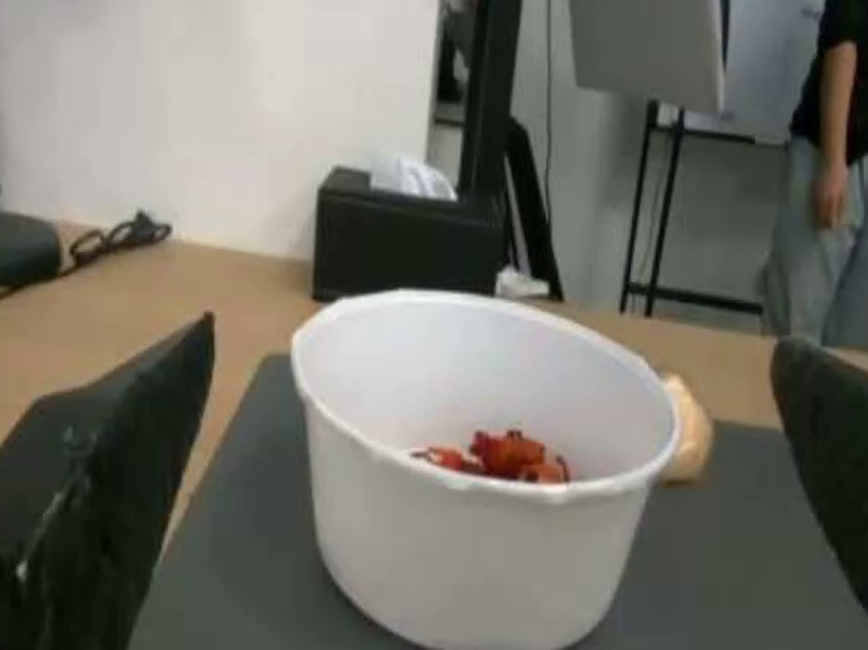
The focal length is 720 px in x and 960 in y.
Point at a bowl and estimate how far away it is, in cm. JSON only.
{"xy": [465, 552], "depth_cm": 34.7}
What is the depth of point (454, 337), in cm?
53.0
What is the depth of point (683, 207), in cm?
299.3
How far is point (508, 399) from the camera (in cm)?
52.8
